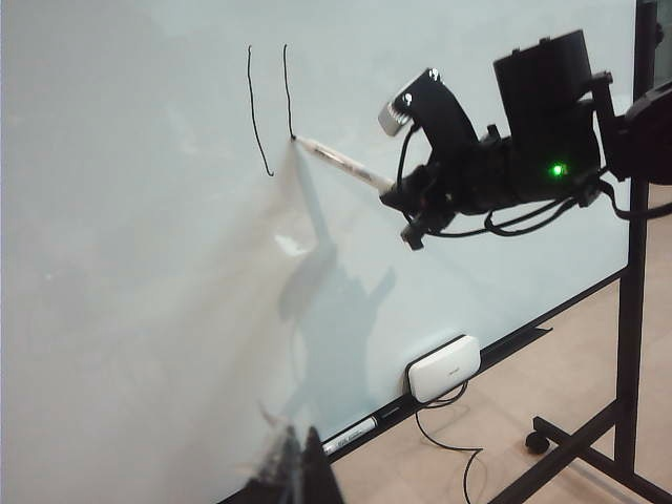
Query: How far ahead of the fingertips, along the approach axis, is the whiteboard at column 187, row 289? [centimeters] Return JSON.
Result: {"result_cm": 35.9}
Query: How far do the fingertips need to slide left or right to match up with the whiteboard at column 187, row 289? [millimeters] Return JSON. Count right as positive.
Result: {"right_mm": -162}
